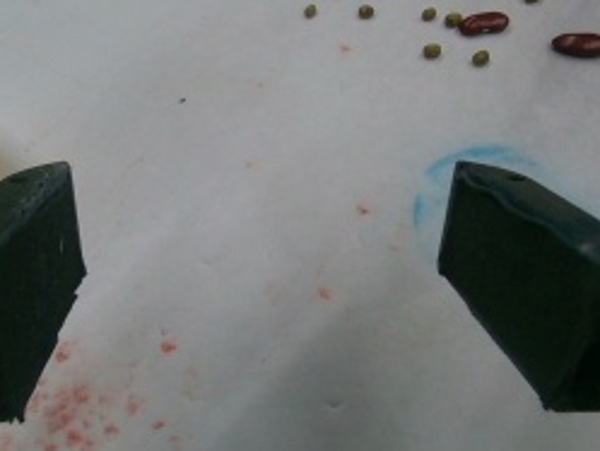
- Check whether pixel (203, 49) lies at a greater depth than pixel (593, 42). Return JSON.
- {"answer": true}
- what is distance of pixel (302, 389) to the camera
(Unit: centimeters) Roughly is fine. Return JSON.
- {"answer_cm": 13}
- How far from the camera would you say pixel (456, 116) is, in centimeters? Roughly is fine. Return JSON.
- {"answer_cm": 17}
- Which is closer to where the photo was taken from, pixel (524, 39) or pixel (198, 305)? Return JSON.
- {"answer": "pixel (198, 305)"}
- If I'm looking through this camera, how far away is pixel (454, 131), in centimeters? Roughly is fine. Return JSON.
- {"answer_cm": 17}
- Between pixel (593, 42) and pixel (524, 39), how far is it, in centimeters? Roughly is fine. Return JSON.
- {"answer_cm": 2}
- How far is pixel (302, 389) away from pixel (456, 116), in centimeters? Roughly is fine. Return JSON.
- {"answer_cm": 10}
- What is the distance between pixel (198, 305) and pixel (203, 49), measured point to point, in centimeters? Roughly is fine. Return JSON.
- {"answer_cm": 11}
